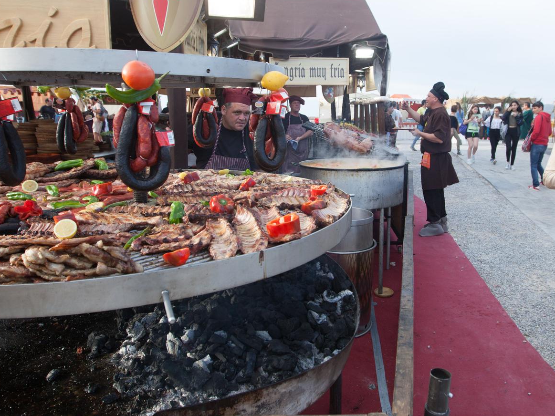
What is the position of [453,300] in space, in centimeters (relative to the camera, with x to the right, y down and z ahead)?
(205, 106, 444)

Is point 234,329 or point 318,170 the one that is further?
point 318,170

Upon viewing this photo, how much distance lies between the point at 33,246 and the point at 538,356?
12.8 ft

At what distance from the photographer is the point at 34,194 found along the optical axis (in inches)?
118

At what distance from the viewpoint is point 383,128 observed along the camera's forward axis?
12321 mm

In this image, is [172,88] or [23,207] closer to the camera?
[23,207]

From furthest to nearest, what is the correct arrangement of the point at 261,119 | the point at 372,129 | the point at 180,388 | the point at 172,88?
the point at 372,129 → the point at 172,88 → the point at 261,119 → the point at 180,388

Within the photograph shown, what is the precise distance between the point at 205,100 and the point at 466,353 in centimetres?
343

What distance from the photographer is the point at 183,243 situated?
196cm

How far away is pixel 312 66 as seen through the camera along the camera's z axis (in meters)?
9.75

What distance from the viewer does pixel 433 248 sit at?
19.5 feet

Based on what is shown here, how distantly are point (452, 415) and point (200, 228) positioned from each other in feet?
7.54

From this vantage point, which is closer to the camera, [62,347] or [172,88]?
[62,347]

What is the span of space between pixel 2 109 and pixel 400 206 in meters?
4.57

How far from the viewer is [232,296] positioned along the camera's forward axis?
2.91 m

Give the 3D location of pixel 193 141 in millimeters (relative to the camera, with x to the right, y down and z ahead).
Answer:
(-1143, -953, 5614)

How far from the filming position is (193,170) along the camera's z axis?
4.00 metres

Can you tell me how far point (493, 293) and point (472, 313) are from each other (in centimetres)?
61

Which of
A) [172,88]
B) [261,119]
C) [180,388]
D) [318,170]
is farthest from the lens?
[318,170]

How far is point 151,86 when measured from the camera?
2079 millimetres

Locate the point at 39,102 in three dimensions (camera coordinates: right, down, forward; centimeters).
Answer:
(-1242, -566, 2191)

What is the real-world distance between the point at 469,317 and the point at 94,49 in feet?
13.5

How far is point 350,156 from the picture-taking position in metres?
7.32
